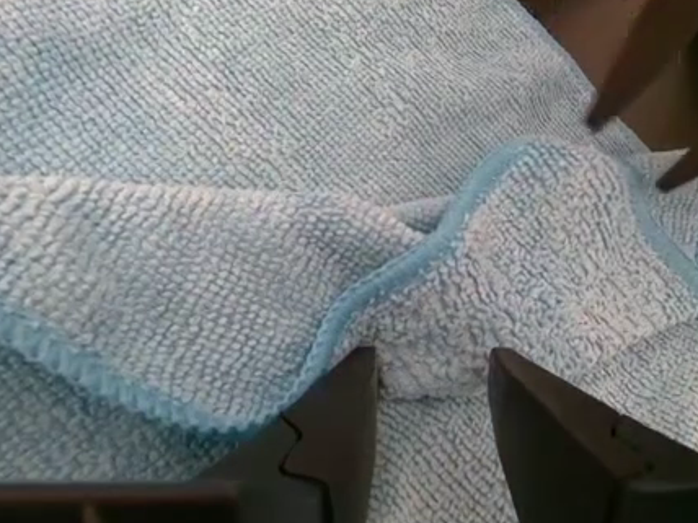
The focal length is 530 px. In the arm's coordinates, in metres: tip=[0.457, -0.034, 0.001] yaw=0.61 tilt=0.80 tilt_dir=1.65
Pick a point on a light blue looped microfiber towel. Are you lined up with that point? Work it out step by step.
Light blue looped microfiber towel: pixel (186, 230)
Where the gripper would land if lowered vertically: (434, 375)
Gap right in the image ≈ -0.052 m
Gap up in the image ≈ 0.023 m
Image right, in the arm's axes = (cos(yaw), sin(yaw)) = (cos(0.61), sin(0.61)) = (0.820, 0.573)
Image up, in the arm's axes = (-sin(yaw), cos(yaw)) = (-0.573, 0.820)
Move = gap right · image right + gap up · image up = -0.052 · (0.820, 0.573) + 0.023 · (-0.573, 0.820) = (-0.056, -0.011) m
New position = tip + move = (0.457, -0.034) + (-0.056, -0.011) = (0.401, -0.045) m
Length of the move = √((-0.056)² + (-0.011)²) = 0.057 m
Lined up (within 0.02 m)? 0.057 ≥ 0.02, so no
